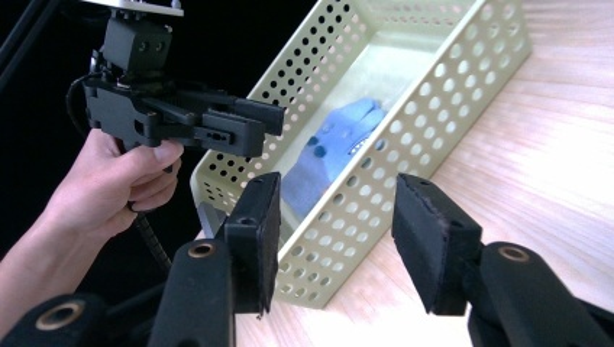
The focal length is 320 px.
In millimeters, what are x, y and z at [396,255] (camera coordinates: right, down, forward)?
(68, 63, 240)

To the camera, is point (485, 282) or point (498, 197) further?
point (498, 197)

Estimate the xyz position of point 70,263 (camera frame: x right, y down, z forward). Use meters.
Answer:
(-0.210, 0.081, 0.278)

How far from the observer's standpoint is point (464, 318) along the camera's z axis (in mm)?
190

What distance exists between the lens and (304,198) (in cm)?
29.7

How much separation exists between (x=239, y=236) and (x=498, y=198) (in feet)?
0.649

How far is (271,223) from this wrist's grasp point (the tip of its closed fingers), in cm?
3.5

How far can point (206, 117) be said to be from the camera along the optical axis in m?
0.205

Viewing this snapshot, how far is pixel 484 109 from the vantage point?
0.242m

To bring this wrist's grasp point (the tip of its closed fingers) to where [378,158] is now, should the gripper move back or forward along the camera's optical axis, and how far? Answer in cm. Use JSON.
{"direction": "forward", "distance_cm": 9.6}

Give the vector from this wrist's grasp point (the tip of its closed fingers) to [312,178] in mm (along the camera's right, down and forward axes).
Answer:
(-4, -2, 191)

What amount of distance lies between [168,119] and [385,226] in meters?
0.177

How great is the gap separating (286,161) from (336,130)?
10.2 cm

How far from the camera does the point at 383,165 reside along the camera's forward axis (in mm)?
214

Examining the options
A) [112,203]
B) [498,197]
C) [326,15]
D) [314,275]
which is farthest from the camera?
[326,15]

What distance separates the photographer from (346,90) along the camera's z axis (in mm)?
379

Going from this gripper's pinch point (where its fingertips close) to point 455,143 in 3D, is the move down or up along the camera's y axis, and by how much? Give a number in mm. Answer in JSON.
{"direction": "up", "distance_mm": 29}

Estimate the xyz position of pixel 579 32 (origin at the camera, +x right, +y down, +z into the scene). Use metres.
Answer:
(0.193, -0.100, 0.221)

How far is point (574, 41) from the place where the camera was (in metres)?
0.221

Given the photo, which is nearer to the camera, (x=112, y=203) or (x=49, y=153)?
(x=112, y=203)

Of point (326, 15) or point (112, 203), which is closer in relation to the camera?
point (112, 203)

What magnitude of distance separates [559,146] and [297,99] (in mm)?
263

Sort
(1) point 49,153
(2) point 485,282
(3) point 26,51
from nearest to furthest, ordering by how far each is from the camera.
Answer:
(2) point 485,282 → (3) point 26,51 → (1) point 49,153

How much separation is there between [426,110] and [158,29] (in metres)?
0.209

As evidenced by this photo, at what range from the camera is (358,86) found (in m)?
0.366

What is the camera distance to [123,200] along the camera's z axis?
0.860 ft

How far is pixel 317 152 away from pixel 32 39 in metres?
0.750
